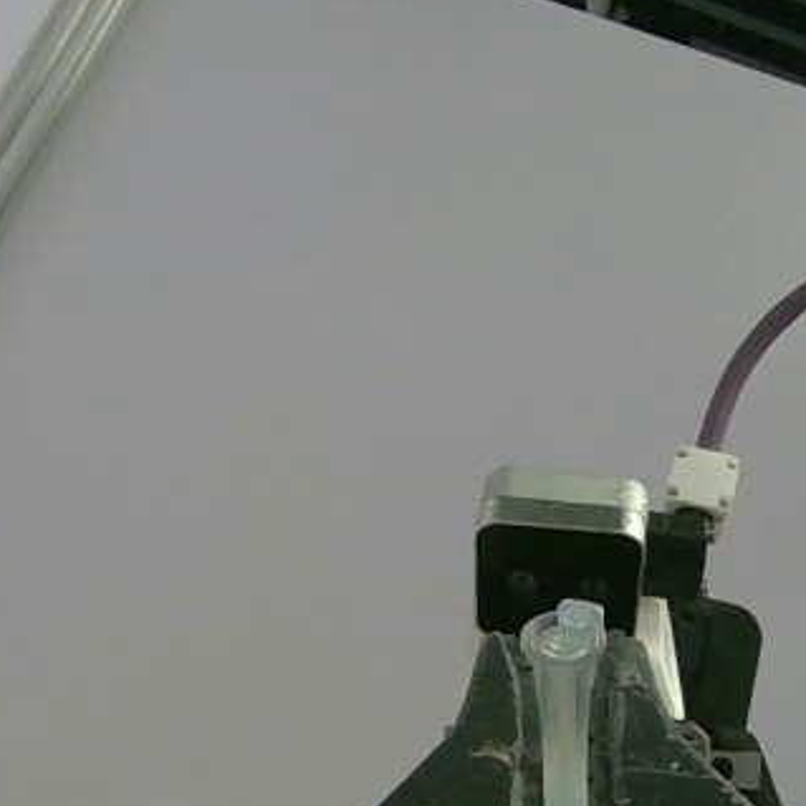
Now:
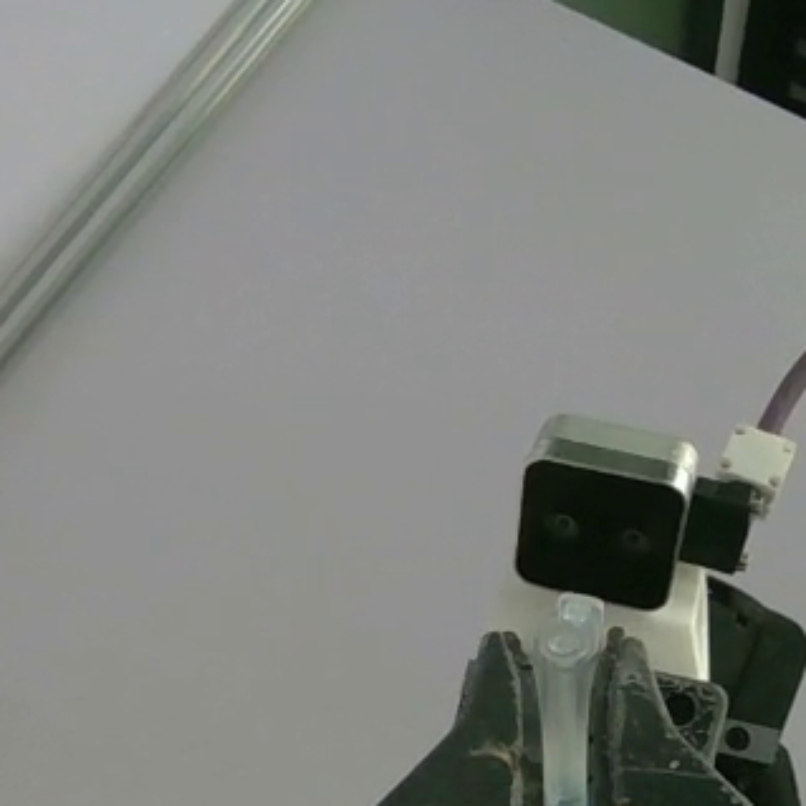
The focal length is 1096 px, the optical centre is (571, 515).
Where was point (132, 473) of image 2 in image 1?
[44, 508]
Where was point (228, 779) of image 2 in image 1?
[197, 801]
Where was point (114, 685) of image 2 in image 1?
[65, 727]
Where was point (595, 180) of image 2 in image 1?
[471, 134]
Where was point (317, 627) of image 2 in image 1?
[261, 636]
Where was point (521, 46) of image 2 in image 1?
[374, 2]
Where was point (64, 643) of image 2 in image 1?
[5, 692]
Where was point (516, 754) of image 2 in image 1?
on the gripper
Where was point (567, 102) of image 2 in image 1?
[430, 55]
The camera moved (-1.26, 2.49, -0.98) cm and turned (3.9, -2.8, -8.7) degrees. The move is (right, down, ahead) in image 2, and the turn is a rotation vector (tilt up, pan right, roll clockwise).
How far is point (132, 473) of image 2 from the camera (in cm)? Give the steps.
Same point in image 1: (44, 508)
Lens distortion: small
Corrected for the turn = (44, 508) rotated by (-3.9, 2.8, 8.7) degrees = (110, 508)
Shift in y = 508 - 473 = 35 px
Pixels from centre = 508 - 515 = -7 px
Depth = (focal length × move down - pixels from centre × move ahead) / shift = (1096 × 2.49 - (-7) × (-0.98)) / 35 = (2729.04 - 6.86) / 35 = 2722.18 / 35 = 77.8 cm
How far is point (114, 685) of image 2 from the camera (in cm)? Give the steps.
Same point in image 1: (65, 727)
Lens distortion: small
Corrected for the turn = (65, 727) rotated by (-3.9, 2.8, 8.7) degrees = (91, 725)
Shift in y = 725 - 685 = 40 px
Pixels from centre = 725 - 515 = 210 px
Depth = (focal length × move down - pixels from centre × move ahead) / shift = (1096 × 2.49 - 210 × (-0.98)) / 40 = (2729.04 - (-205.8)) / 40 = 2934.84 / 40 = 73.4 cm
